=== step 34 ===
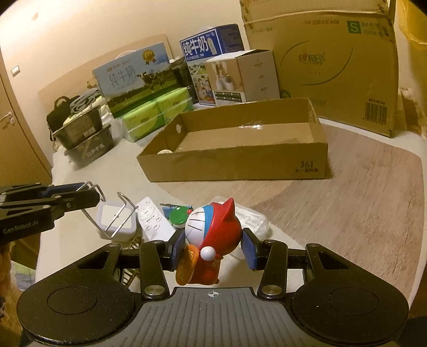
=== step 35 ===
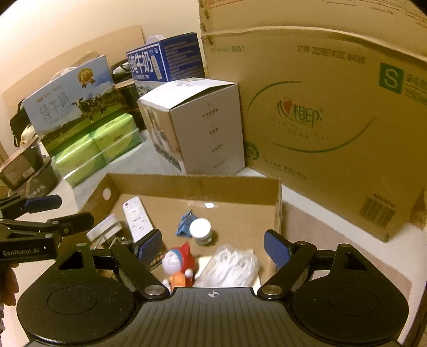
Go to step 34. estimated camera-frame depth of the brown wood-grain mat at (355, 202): 23.4 centimeters
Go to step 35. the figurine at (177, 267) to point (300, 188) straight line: 24.4 centimeters
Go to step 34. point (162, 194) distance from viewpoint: 36.7 centimeters
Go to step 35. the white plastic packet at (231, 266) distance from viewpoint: 23.2 centimeters
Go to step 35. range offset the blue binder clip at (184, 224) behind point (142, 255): 22.3 centimeters
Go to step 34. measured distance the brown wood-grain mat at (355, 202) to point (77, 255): 46.8 centimeters
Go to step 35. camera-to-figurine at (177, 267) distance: 23.8 centimeters
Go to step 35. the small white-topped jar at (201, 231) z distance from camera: 28.2 centimeters
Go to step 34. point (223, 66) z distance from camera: 42.5 centimeters
